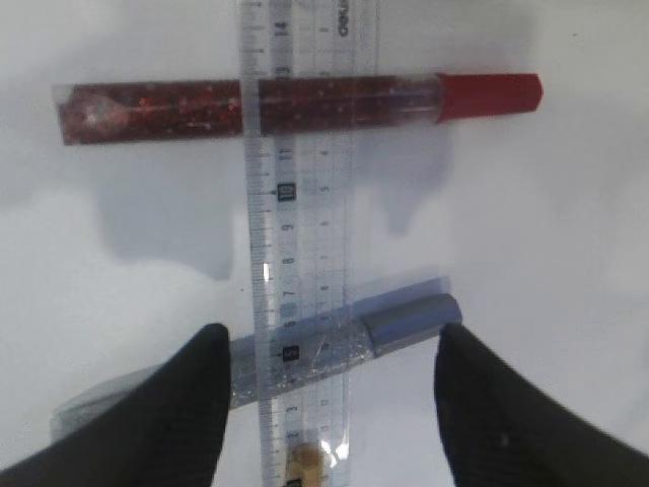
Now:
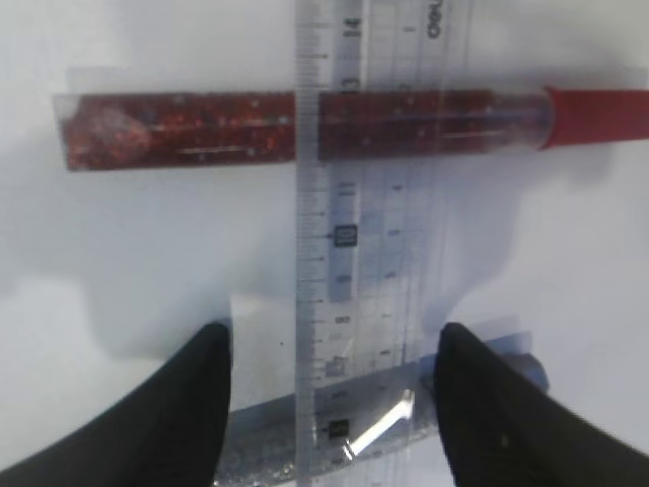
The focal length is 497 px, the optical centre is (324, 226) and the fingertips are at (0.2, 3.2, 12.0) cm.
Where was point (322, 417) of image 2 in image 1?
[277, 344]
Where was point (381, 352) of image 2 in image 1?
[322, 288]
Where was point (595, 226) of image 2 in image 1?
[492, 184]
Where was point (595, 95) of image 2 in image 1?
[476, 78]
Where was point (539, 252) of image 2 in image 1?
[448, 207]
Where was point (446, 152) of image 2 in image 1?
[362, 125]
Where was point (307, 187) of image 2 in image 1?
[254, 153]
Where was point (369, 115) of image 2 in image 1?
[299, 96]
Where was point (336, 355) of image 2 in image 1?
[285, 291]
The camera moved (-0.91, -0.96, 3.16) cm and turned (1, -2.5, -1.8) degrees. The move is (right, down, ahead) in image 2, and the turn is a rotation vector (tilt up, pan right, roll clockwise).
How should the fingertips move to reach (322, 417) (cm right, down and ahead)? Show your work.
In image 1: (277, 344)
Lens distortion: small
Corrected for the turn = (277, 344) rotated by (-1, 2.5, 1.8) degrees = (295, 352)
Shift in y = 352 − 417 = -65 px
Pixels from centre = 352 − 226 = 126 px
Depth = (focal length × move down − pixels from centre × move ahead) ÷ shift = (497 × (-0.96) − 126 × 3.16) ÷ (-65) = (-477.12 − 398.16) ÷ (-65) = -875.28 ÷ (-65) = 13.5 cm
Right of the camera = (x − centre x) × depth ÷ focal length = (322 − 324) × 13.5 ÷ 497 = -0.1 cm
Down from the camera = (y − centre y) × depth ÷ focal length = (417 − 226) × 13.5 ÷ 497 = 5.2 cm
Offset = (right, down, depth) − fingertips = (-0.1, 5.2, 13.5) − (0.2, 3.2, 12.0) = (-0.3, 2.0, 1.5) cm
Between the fingers? no
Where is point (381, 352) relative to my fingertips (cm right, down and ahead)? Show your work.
In image 1: (322, 288)
Lens distortion: small
Corrected for the turn = (322, 288) rotated by (-1, 2.5, 1.8) degrees = (342, 297)
Shift in y = 297 − 352 = -55 px
Pixels from centre = 297 − 226 = 71 px
Depth = (focal length × move down − pixels from centre × move ahead) ÷ shift = (497 × (-0.96) − 71 × 3.16) ÷ (-55) = (-477.12 − 224.36) ÷ (-55) = -701.48 ÷ (-55) = 12.8 cm
Right of the camera = (x − centre x) × depth ÷ focal length = (381 − 324) × 12.8 ÷ 497 = 1.5 cm
Down from the camera = (y − centre y) × depth ÷ focal length = (352 − 226) × 12.8 ÷ 497 = 3.2 cm
Offset = (right, down, depth) − fingertips = (1.5, 3.2, 12.8) − (0.2, 3.2, 12.0) = (1.3, 0.0, 0.8) cm
Between the fingers? maybe
